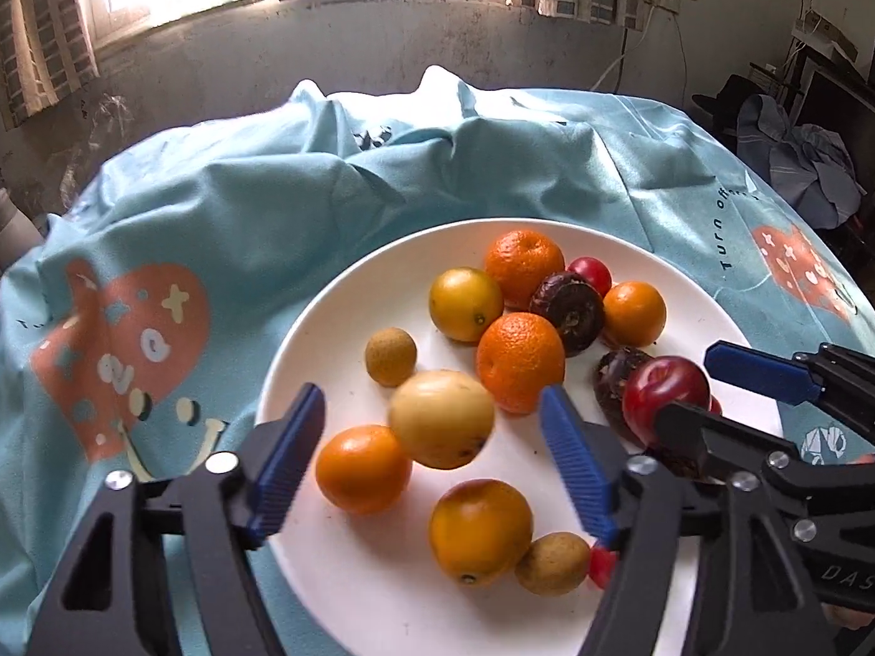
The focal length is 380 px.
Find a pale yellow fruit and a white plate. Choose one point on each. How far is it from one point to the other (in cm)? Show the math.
Pale yellow fruit: pixel (440, 420), depth ≈ 10.9 cm
White plate: pixel (381, 610), depth ≈ 10.1 cm
Offset across the image ≈ 8.0 cm
Depth offset = 10.9 - 10.1 = 0.8 cm
Distance = sqrt(offset across the image^2 + depth offset^2) = sqrt(8.0^2 + 0.8^2) = 8.0 cm
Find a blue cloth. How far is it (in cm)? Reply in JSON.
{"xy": [232, 217], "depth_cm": 21.0}
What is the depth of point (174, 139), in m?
0.39
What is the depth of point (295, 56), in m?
0.73
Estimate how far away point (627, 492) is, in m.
0.07
